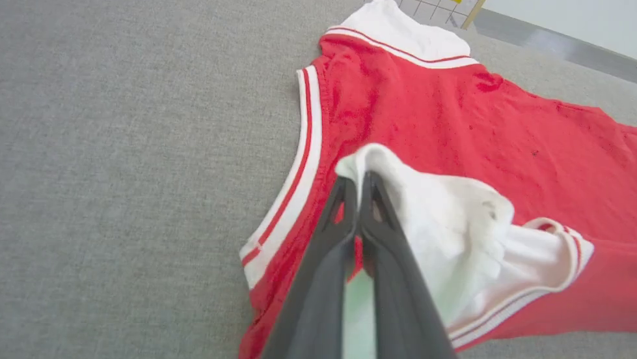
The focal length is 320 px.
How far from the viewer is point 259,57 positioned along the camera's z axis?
260 millimetres

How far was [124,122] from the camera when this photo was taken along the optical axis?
211mm

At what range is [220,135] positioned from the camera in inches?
8.61

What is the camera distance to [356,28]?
0.293 metres

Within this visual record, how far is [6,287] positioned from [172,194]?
0.277 ft

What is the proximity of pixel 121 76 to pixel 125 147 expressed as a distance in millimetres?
61

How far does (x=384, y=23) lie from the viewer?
31.4 cm

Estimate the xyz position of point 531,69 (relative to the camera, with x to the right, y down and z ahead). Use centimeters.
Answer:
(25.8, -13.3, 35.2)

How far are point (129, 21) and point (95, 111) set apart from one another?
93 mm

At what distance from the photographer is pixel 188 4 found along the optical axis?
10.96 inches

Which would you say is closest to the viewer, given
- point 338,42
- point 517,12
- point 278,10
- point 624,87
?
point 338,42

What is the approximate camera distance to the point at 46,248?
0.170 m

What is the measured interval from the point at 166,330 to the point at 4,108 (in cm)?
17.3

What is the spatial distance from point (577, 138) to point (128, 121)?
1.277 ft

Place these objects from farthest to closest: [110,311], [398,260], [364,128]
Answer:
1. [364,128]
2. [110,311]
3. [398,260]

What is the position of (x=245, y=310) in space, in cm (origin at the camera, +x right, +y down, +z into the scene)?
(-3.8, 6.8, 17.3)

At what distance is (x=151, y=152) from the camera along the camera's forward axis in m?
0.205

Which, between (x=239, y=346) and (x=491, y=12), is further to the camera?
(x=491, y=12)

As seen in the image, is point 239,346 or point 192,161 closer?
point 239,346

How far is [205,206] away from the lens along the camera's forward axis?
0.194 m

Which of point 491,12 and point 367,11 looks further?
point 491,12

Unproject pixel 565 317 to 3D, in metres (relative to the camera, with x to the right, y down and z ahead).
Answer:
(0.164, 0.093, 0.198)

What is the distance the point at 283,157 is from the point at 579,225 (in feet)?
0.785
